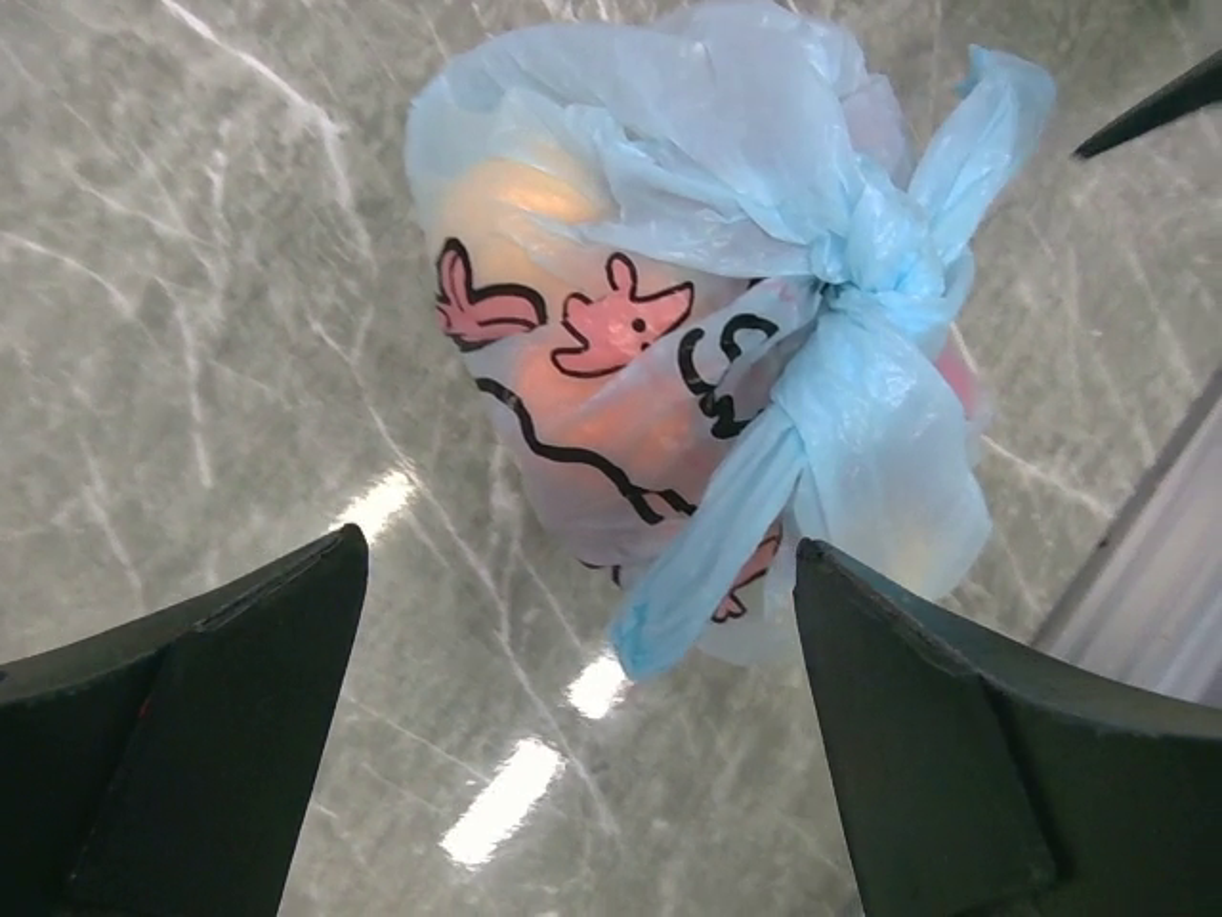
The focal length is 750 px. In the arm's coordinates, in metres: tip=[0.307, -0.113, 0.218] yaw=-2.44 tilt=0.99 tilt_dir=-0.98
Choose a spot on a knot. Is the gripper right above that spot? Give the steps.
Knot: pixel (867, 316)
Where the gripper would land: (522, 542)
Gap right in the image ≈ 0.098 m
Gap up in the image ≈ 0.074 m
Image right, in the arm's axes = (cos(yaw), sin(yaw)) = (cos(-2.44), sin(-2.44)) = (-0.764, -0.645)
Image up, in the arm's axes = (-sin(yaw), cos(yaw)) = (0.645, -0.764)
Move = gap right × image right + gap up × image up = 0.098 × (-0.764, -0.645) + 0.074 × (0.645, -0.764) = (-0.027, -0.120) m
Goal = tip + move = (0.307, -0.113) + (-0.027, -0.120) = (0.280, -0.233) m
Length of the move = √((-0.027)² + (-0.120)²) = 0.123 m
Lined up (within 0.02 m)? 0.123 ≥ 0.02, so no
